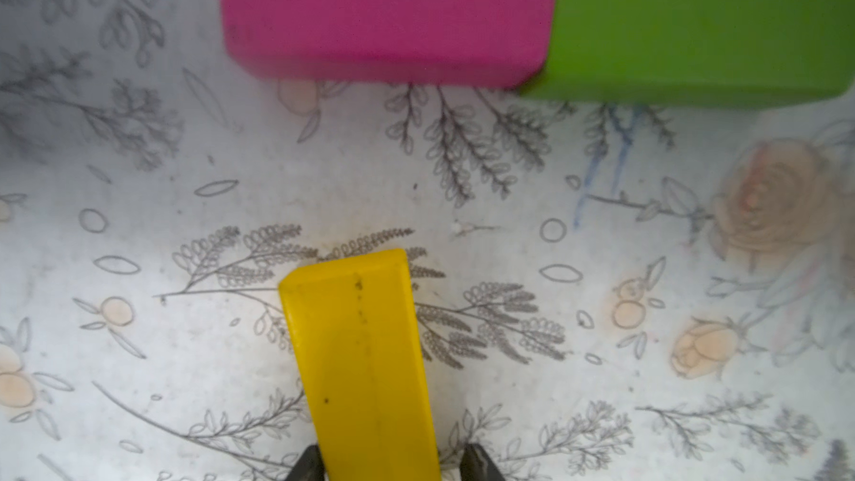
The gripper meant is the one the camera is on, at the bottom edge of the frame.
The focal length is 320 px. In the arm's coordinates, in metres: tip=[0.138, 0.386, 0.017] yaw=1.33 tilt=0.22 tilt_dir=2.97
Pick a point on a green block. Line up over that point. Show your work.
Green block: at (729, 50)
Spot straight below the gripper: (395, 462)
Offset right in the picture ≈ 0.063 m
Offset up in the picture ≈ 0.097 m
Picture right, in the arm's axes = (cos(yaw), sin(yaw)) = (cos(1.33), sin(1.33)) = (0.238, 0.971)
Picture up, in the arm's axes = (-sin(yaw), cos(yaw)) = (-0.971, 0.238)
Move = offset right · picture right + offset up · picture up = 0.063 · (0.238, 0.971) + 0.097 · (-0.971, 0.238) = (-0.079, 0.084) m
Goal = tip + move = (0.138, 0.386) + (-0.079, 0.084) = (0.059, 0.470) m
Distance to move = √((-0.079)² + 0.084²) = 0.115 m
Lined up before moving (within 0.02 m)? 0.115 ≥ 0.02, so no
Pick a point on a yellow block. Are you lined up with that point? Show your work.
Yellow block: at (370, 445)
Spot straight below the gripper: (395, 462)
Offset right in the picture ≈ -0.006 m
Offset up in the picture ≈ 0.014 m
Picture right, in the arm's axes = (cos(yaw), sin(yaw)) = (cos(1.33), sin(1.33)) = (0.238, 0.971)
Picture up, in the arm's axes = (-sin(yaw), cos(yaw)) = (-0.971, 0.238)
Move = offset right · picture right + offset up · picture up = -0.006 · (0.238, 0.971) + 0.014 · (-0.971, 0.238) = (-0.015, -0.002) m
Goal = tip + move = (0.138, 0.386) + (-0.015, -0.002) = (0.123, 0.384) m
Distance to move = √((-0.015)² + (-0.002)²) = 0.015 m
Lined up (within 0.02 m)? 0.015 < 0.02, so yes
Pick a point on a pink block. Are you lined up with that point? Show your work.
Pink block: at (421, 38)
Spot straight below the gripper: (395, 462)
Offset right in the picture ≈ 0.005 m
Offset up in the picture ≈ 0.098 m
Picture right, in the arm's axes = (cos(yaw), sin(yaw)) = (cos(1.33), sin(1.33)) = (0.238, 0.971)
Picture up, in the arm's axes = (-sin(yaw), cos(yaw)) = (-0.971, 0.238)
Move = offset right · picture right + offset up · picture up = 0.005 · (0.238, 0.971) + 0.098 · (-0.971, 0.238) = (-0.094, 0.028) m
Goal = tip + move = (0.138, 0.386) + (-0.094, 0.028) = (0.044, 0.414) m
Distance to move = √((-0.094)² + 0.028²) = 0.098 m
Lined up (within 0.02 m)? 0.098 ≥ 0.02, so no
